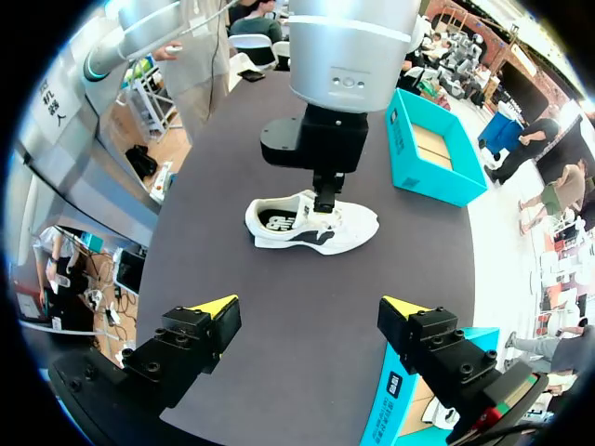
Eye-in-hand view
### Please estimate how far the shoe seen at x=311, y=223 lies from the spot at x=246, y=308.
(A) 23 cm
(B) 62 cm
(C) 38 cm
A

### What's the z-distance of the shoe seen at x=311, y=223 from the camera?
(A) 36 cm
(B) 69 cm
A

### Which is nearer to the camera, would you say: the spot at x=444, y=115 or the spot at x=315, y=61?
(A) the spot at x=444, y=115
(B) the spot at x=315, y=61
B

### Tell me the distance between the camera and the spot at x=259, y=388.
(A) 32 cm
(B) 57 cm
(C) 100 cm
A

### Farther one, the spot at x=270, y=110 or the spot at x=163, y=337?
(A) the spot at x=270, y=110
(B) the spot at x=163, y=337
A

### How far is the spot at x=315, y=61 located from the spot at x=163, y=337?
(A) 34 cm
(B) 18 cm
B

